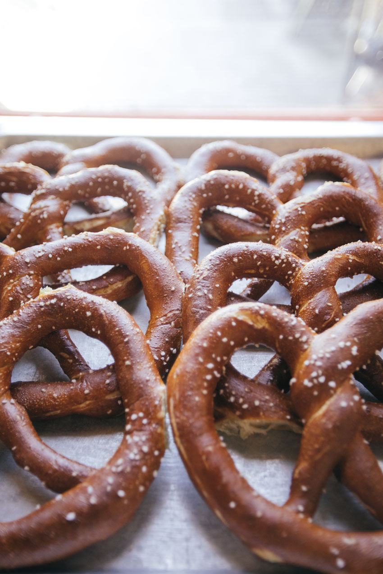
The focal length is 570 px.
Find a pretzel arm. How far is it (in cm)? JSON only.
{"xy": [323, 448], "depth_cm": 26.2}
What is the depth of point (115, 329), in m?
0.291
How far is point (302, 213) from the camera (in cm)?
34.3
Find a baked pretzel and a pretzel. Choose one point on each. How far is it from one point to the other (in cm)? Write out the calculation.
Baked pretzel: pixel (280, 185), depth ≈ 38.2 cm
Pretzel: pixel (262, 233), depth ≈ 36.4 cm
Gap across the image ≈ 3.7 cm
Depth gap = 38.2 - 36.4 = 1.8 cm
Distance = sqrt(gap across the image^2 + depth gap^2) = sqrt(3.7^2 + 1.8^2) = 4.1 cm
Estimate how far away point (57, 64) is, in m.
0.509
